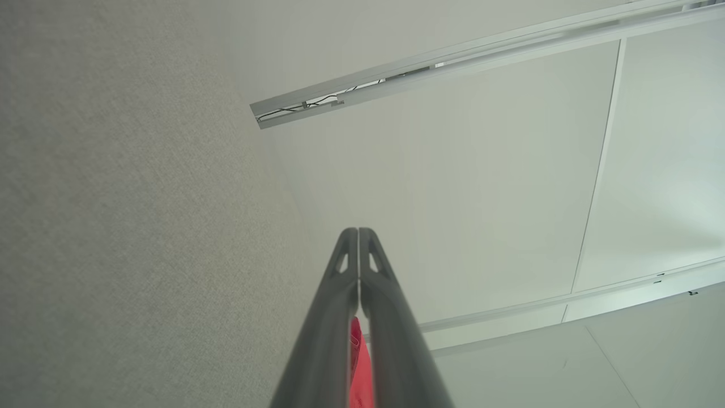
the spot at [84, 280] camera range: 0.146 meters
the spot at [608, 176] distance to camera: 0.702 meters
the spot at [250, 206] z distance from camera: 0.341 meters
distance from the spot at [482, 75] to the spot at [613, 277]: 0.856 meters
estimated depth of the spot at [504, 123]: 0.603 meters
the spot at [555, 181] observed depth: 0.701 meters
nearer of the spot at [613, 277] and the spot at [482, 75]: the spot at [482, 75]
